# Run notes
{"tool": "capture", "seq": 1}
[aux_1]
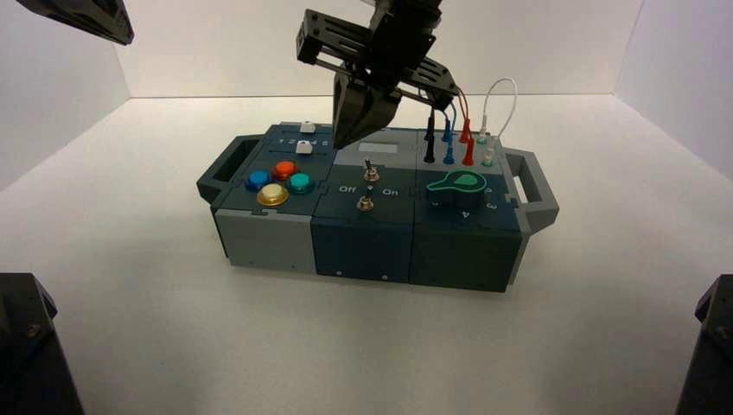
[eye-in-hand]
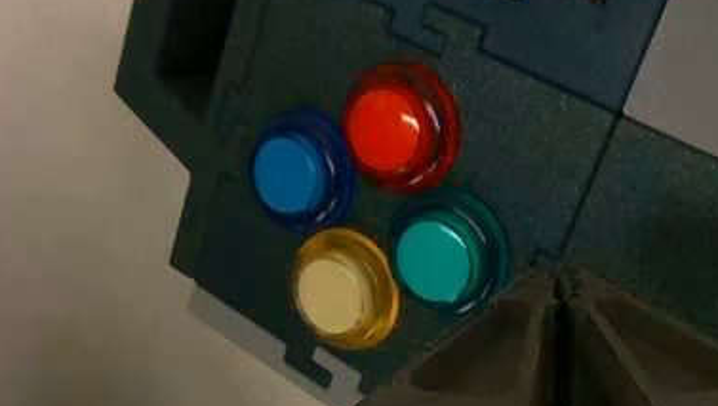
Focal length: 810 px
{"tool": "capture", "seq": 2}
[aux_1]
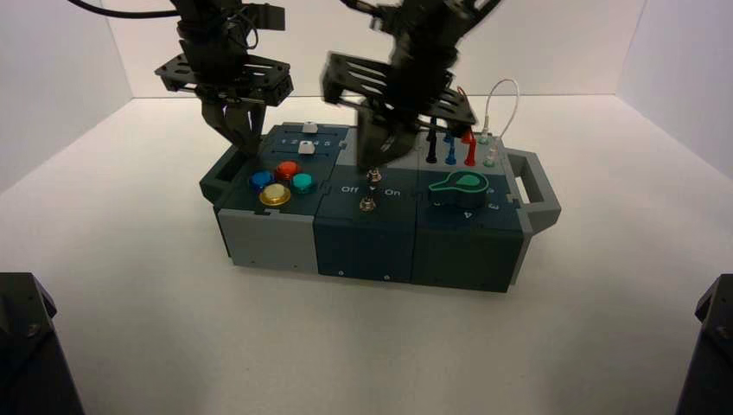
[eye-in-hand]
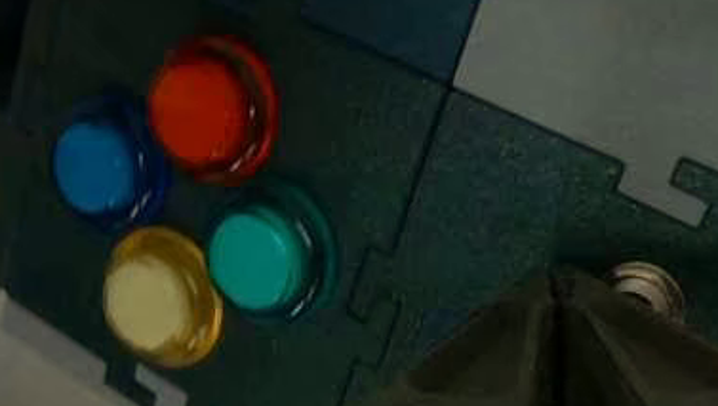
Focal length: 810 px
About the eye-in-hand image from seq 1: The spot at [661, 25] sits 16.4 cm from the camera.
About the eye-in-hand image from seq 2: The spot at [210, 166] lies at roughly 17.9 cm from the camera.
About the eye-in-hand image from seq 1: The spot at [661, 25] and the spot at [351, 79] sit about 8.1 cm from each other.
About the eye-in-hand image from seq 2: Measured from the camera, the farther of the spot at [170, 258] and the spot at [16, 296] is the spot at [16, 296].
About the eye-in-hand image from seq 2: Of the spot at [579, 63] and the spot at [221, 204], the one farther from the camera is the spot at [221, 204].
